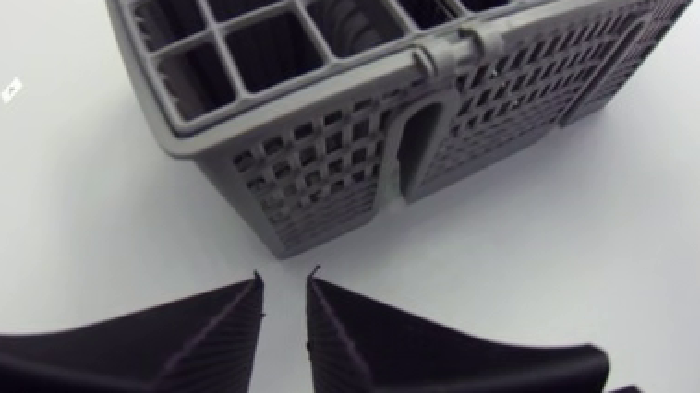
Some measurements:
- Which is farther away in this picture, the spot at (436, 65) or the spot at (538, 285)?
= spot at (538, 285)
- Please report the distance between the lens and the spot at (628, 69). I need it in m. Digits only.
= 0.169
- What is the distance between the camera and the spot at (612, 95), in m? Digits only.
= 0.197
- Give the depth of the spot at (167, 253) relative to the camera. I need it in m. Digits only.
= 0.181
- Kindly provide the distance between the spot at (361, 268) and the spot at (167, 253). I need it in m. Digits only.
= 0.090
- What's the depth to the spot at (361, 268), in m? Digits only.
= 0.181
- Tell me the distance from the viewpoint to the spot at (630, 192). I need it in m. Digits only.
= 0.196
